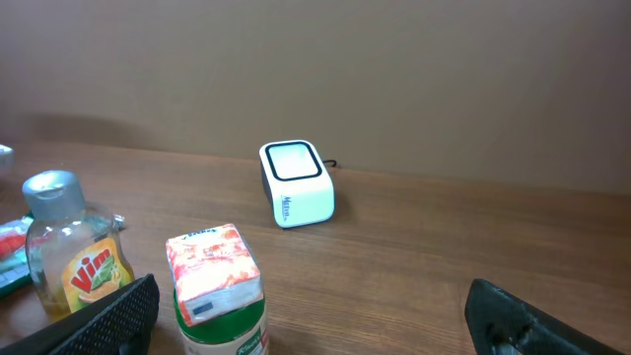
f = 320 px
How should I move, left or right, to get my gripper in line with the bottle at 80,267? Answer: left
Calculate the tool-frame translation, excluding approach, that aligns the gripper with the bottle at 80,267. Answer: left 170 mm; down 85 mm
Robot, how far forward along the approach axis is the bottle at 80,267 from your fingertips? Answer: around 110 mm
